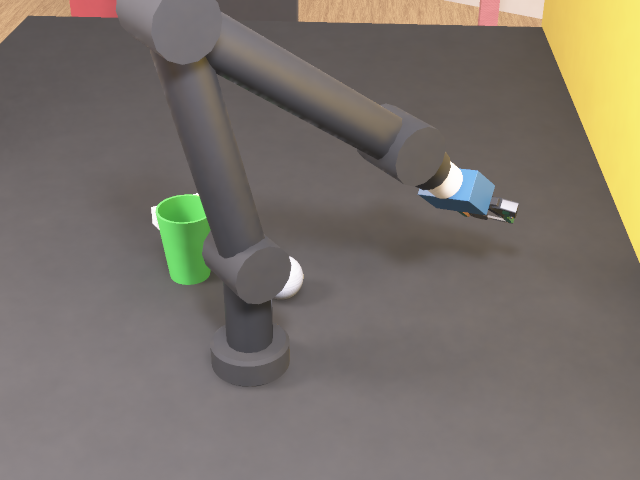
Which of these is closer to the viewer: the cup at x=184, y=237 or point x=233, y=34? Point x=233, y=34
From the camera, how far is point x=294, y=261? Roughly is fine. About 1176mm
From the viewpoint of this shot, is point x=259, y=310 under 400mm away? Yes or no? No
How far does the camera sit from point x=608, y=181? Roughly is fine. About 1448mm
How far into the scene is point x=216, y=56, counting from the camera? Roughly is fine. About 853mm
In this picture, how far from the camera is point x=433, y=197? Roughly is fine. About 1129mm
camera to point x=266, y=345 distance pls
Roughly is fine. About 1051mm
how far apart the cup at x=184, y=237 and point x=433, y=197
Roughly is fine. About 305mm
